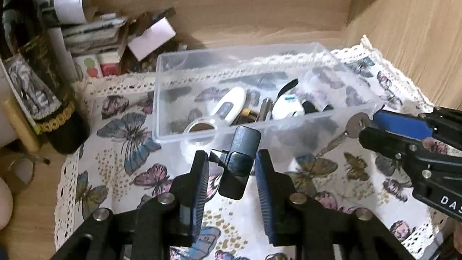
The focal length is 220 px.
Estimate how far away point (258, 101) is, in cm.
33.2
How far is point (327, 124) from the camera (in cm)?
22.0
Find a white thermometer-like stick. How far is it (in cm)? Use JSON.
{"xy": [229, 107], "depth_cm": 28.8}
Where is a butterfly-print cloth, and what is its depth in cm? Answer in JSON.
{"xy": [126, 139], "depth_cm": 25.5}
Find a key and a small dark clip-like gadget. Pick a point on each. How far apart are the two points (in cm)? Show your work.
Key: at (357, 125), depth ≈ 16.6 cm
Small dark clip-like gadget: at (240, 162), depth ≈ 12.1 cm
Gap in the image plane ≈ 10.4 cm
Depth gap = 16.6 − 12.1 = 4.5 cm
Straight-line distance = √(gap in the image plane² + depth gap²) = √(10.4² + 4.5²) = 11.3 cm
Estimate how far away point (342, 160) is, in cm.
24.9
